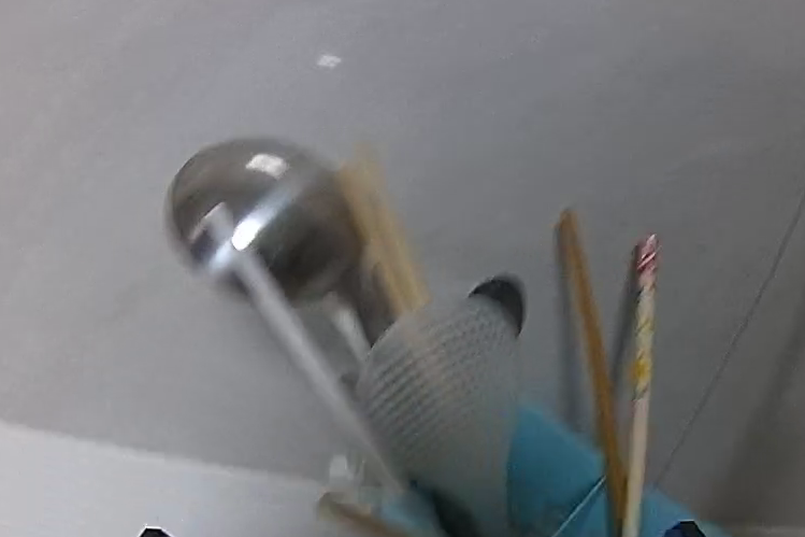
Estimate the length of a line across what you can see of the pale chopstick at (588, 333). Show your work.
Real span ≈ 12.5 cm
Opposite edges: (566, 209), (621, 512)
Span in the image = √((621 - 566)² + (512 - 209)²) = 308 px
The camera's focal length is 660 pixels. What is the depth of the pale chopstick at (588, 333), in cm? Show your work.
Depth = focal length · real span / span in the image = 660 · 12.5 / 308 = 26.8 cm
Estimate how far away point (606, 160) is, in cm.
23.8
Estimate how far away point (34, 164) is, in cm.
25.4
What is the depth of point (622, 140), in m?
0.231
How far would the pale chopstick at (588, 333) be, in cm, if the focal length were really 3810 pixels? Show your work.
Depth = focal length · real span / span in the image = 3810 · 12.5 / 308 = 154.6 cm
